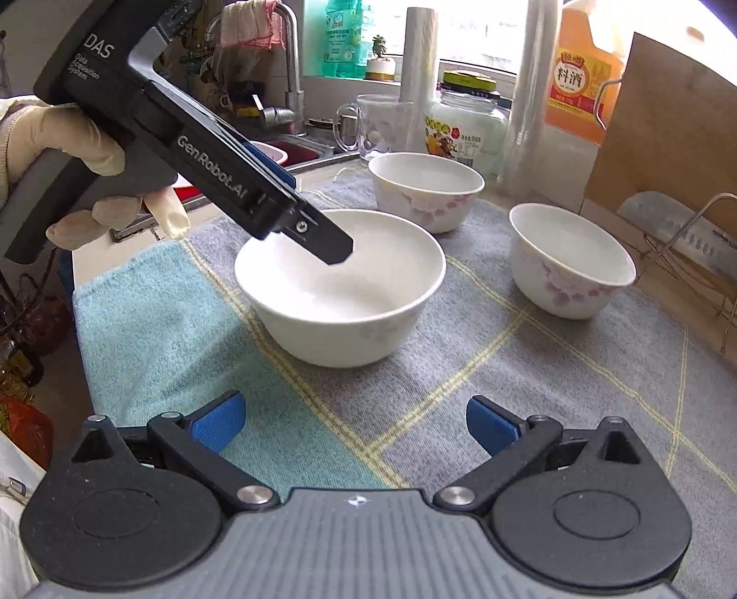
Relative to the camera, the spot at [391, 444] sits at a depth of 16cm.
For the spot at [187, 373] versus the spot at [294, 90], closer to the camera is the spot at [187, 373].
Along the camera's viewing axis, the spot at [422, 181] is 34cm out.
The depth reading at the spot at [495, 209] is 36cm.
